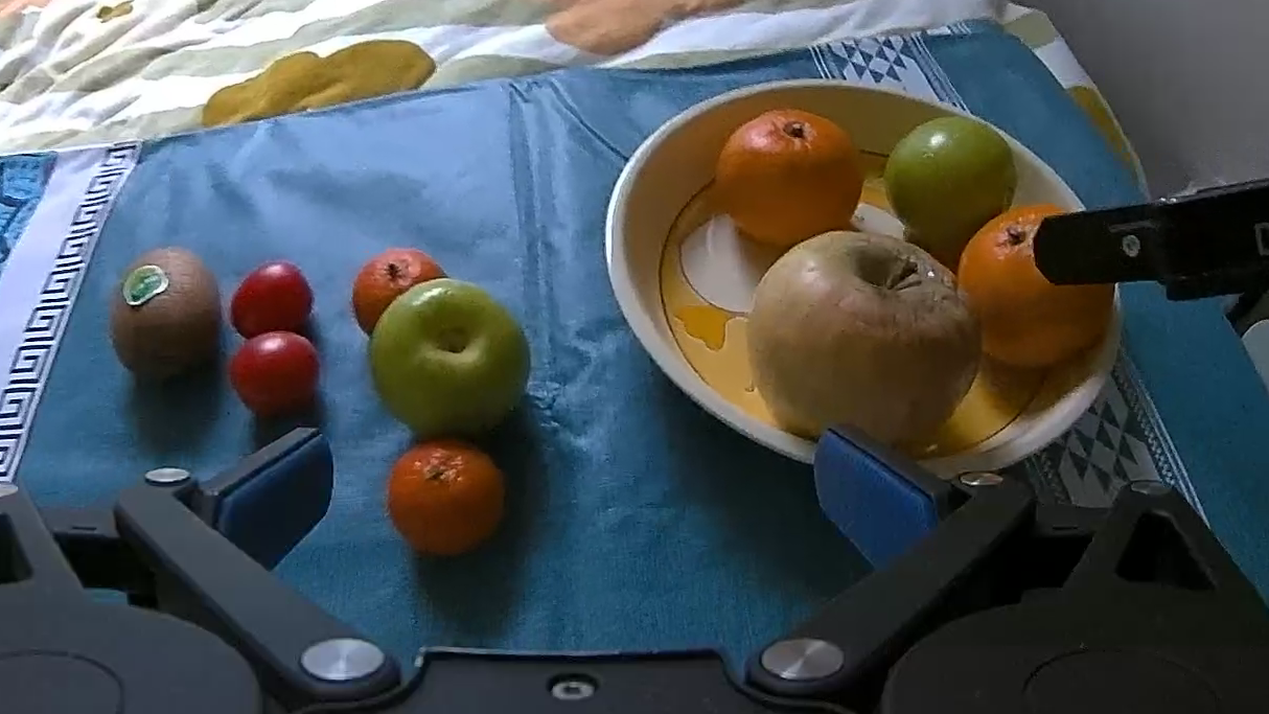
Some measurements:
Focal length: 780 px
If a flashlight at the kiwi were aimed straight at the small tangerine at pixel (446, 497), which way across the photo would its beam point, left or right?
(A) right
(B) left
A
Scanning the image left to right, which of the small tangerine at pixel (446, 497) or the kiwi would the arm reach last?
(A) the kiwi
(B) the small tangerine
B
